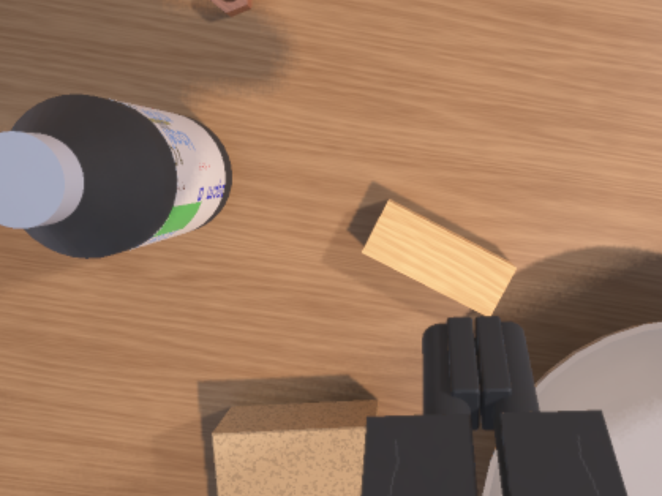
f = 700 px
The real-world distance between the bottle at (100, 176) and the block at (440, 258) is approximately 6.5 inches.
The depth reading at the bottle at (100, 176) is 10.0 inches.
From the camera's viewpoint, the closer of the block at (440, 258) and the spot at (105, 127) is the spot at (105, 127).
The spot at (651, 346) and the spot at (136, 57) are 11.9 inches apart.
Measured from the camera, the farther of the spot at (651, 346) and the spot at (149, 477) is the spot at (149, 477).
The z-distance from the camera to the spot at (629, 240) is 14.0 inches.
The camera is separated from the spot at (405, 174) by 14.4 inches.
